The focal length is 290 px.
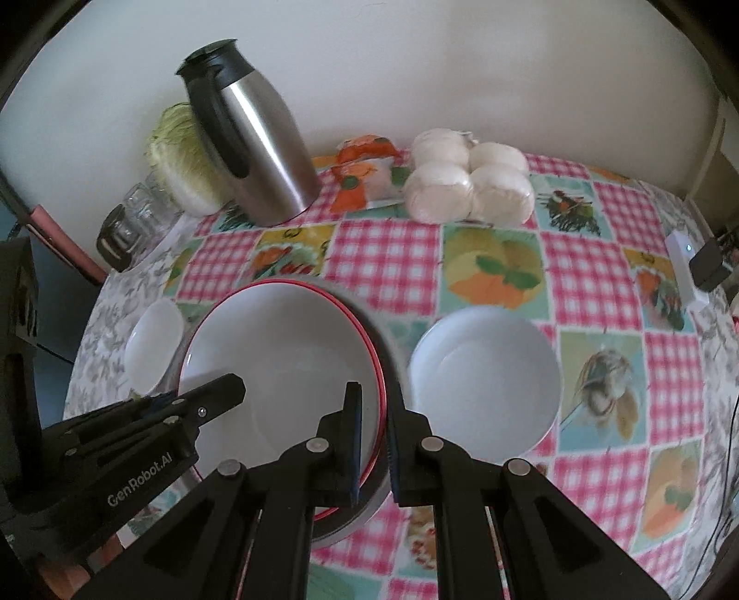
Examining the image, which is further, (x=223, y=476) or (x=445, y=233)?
(x=445, y=233)

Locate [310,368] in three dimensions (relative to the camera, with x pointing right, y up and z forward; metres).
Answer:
(-0.032, -0.028, 0.153)

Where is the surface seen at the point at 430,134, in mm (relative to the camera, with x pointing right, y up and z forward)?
(77, 228, 294)

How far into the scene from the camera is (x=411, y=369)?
19.2 centimetres

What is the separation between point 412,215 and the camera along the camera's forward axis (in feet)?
1.001

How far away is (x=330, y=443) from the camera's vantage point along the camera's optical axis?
0.260ft

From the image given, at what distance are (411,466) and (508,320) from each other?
0.523 feet

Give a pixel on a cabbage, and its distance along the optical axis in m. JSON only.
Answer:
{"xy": [180, 157], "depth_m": 0.296}

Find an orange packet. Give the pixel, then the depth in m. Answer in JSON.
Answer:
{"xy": [365, 176], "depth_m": 0.317}

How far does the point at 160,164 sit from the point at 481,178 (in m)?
0.434

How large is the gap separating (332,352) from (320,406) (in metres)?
0.030

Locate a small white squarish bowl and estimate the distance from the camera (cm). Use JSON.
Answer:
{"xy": [155, 344], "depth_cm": 27.6}

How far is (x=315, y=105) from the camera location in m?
0.377

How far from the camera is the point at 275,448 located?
0.146m

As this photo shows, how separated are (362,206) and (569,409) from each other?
31.6 centimetres

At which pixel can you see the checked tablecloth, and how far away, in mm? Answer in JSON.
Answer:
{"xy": [384, 249], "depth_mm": 310}

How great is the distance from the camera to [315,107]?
38.1cm

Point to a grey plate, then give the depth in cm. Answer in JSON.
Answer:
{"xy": [365, 513], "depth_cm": 15.0}

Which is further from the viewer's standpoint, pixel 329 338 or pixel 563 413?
pixel 563 413

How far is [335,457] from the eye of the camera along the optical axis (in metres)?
0.076

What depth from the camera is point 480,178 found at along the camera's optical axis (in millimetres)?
250

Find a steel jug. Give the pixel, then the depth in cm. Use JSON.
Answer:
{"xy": [252, 143], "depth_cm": 26.5}

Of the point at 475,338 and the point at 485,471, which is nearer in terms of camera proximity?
the point at 485,471
